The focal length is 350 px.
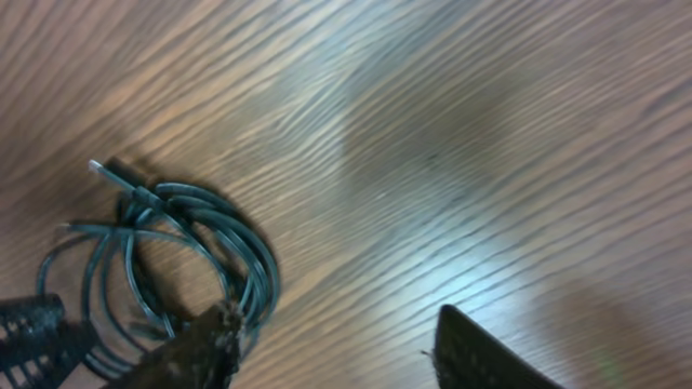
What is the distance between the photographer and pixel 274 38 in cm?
18.8

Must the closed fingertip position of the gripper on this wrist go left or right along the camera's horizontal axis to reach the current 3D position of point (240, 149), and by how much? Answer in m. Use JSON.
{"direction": "left", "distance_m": 0.061}

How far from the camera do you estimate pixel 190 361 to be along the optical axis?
6.4cm

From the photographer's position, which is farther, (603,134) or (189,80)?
(189,80)

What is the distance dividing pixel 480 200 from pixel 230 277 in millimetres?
170

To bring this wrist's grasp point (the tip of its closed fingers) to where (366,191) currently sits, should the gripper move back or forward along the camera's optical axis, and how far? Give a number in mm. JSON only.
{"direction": "forward", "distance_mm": 115}

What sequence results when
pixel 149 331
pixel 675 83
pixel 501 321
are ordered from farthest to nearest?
pixel 149 331 → pixel 501 321 → pixel 675 83

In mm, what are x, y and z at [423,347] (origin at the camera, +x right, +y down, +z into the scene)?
(55, 107, 241)

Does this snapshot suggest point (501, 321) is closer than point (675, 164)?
No

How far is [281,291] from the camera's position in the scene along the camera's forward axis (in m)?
0.242

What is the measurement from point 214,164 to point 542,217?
7.75 inches

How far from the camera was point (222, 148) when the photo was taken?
213mm

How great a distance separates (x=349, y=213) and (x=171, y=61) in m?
0.136

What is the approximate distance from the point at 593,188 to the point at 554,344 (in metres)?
0.107

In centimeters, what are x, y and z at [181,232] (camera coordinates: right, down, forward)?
(-10.9, 2.7, 23.5)

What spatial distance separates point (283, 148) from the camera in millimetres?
207

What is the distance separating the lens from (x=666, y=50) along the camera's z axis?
16.6 centimetres

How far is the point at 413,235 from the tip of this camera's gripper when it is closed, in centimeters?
12.8

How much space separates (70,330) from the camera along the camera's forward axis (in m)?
0.180

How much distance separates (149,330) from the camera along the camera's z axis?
0.271 m

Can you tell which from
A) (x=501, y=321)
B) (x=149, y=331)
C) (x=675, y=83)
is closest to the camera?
(x=675, y=83)

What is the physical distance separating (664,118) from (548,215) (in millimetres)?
71

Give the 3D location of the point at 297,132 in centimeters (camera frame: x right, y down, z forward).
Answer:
(-2.6, -3.5, 20.3)

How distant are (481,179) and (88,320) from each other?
311 millimetres

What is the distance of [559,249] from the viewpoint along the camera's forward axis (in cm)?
20.5

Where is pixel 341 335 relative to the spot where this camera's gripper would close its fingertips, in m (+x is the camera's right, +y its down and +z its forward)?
(-0.001, 0.066, 0.152)

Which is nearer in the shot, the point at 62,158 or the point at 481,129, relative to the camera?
the point at 481,129
